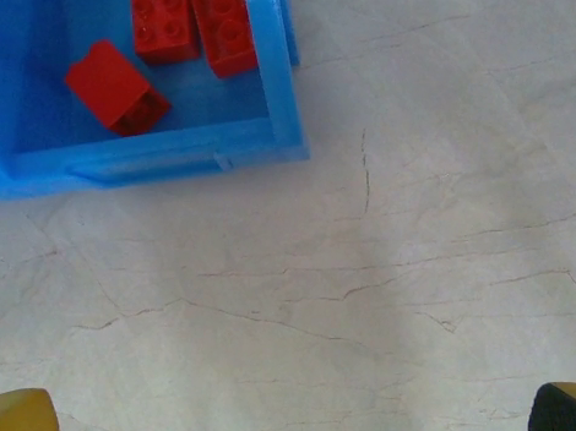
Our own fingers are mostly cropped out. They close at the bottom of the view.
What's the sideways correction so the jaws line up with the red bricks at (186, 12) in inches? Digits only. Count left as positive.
2.2
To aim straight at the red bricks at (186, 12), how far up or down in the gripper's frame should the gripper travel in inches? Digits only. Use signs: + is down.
-2.5
